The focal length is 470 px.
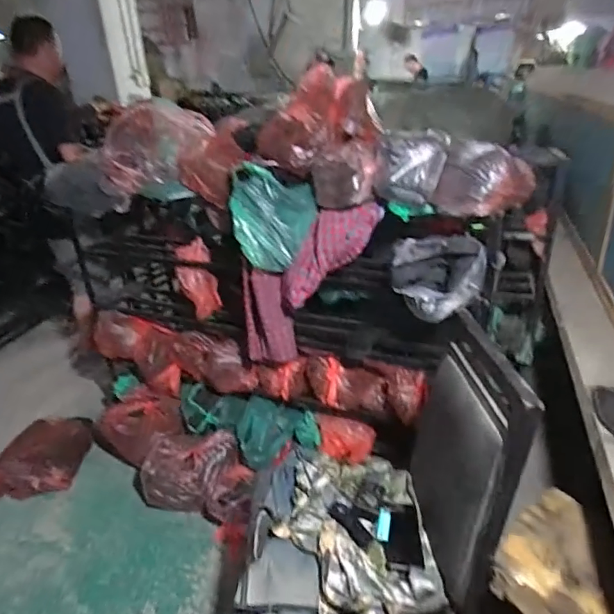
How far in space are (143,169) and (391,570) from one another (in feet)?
4.21

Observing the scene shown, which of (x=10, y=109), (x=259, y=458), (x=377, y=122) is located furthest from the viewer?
(x=10, y=109)

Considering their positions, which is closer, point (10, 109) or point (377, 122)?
point (377, 122)

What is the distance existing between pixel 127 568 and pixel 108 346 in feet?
2.66

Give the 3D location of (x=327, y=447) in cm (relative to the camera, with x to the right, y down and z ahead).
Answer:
(7.6, 51.4, 171.4)

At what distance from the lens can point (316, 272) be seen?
131.5cm

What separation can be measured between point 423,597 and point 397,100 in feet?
6.96

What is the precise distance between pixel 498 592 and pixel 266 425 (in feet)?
3.06

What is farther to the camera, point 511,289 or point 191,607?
point 511,289

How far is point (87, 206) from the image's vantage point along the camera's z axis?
1.84 metres

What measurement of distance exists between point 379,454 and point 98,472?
3.619 feet

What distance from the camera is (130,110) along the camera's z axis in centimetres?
157.6

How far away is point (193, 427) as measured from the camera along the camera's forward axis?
187.2 cm

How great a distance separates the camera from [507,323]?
202.6 cm

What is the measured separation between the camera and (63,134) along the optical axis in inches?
88.03

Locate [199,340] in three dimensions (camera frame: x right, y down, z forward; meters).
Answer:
(-0.416, 0.128, 1.816)

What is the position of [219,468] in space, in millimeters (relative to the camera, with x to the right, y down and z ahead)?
(-325, 601, 1741)

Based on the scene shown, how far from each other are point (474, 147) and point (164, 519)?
1591 mm

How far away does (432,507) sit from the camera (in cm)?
105.3

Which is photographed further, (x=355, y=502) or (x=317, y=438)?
(x=317, y=438)

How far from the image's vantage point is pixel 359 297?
1767 mm

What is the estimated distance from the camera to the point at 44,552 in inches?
62.61

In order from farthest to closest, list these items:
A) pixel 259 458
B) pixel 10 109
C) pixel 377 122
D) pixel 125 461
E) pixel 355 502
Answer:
pixel 10 109, pixel 125 461, pixel 259 458, pixel 377 122, pixel 355 502
